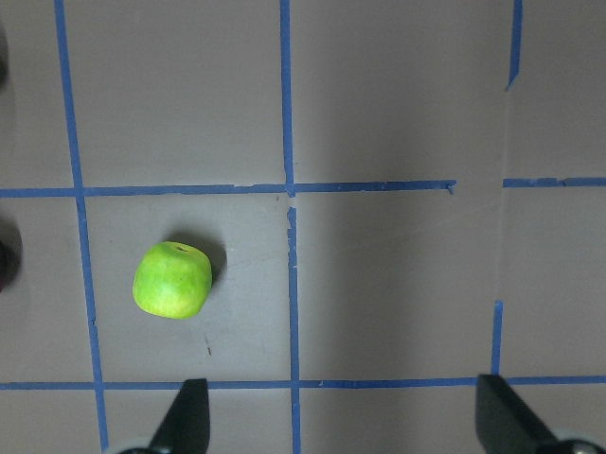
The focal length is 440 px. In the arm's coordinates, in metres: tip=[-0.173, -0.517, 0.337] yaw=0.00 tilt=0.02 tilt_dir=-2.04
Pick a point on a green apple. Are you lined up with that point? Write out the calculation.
Green apple: pixel (172, 280)
Spot straight below the gripper: (320, 240)
Offset right in the picture: about -0.150 m
Offset up in the picture: about -0.027 m
Picture right, in the arm's axes = (cos(yaw), sin(yaw)) = (cos(0.00), sin(0.00)) = (1.000, 0.000)
Picture up, in the arm's axes = (-sin(yaw), cos(yaw)) = (0.000, 1.000)
Move = offset right * picture right + offset up * picture up = -0.150 * (1.000, 0.000) + (-0.027) * (0.000, 1.000) = (-0.150, -0.027) m
New position = tip + move = (-0.173, -0.517) + (-0.150, -0.027) = (-0.323, -0.544) m
Distance to move = sqrt((-0.150)^2 + (-0.027)^2) = 0.152 m
Lined up (within 0.02 m)? 0.152 >= 0.02, so no
